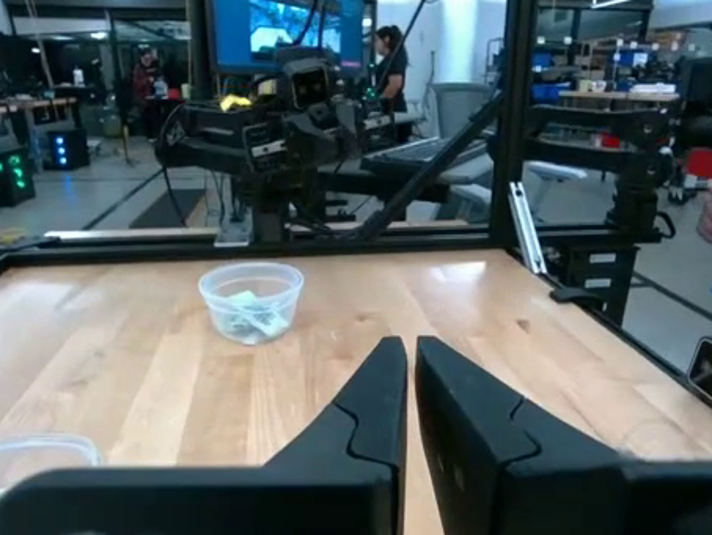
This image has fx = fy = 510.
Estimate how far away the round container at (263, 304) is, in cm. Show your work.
True size ≈ 8.8 cm
Edge pixels: (206, 303), (296, 303)
Apparent size = 296 - 206 = 90 px
Depth = focal length × true size / apparent size = 510 × 8.8 / 90 = 49.9 cm
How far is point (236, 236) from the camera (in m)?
0.778
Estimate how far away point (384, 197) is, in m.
1.072
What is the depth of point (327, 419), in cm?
6.9
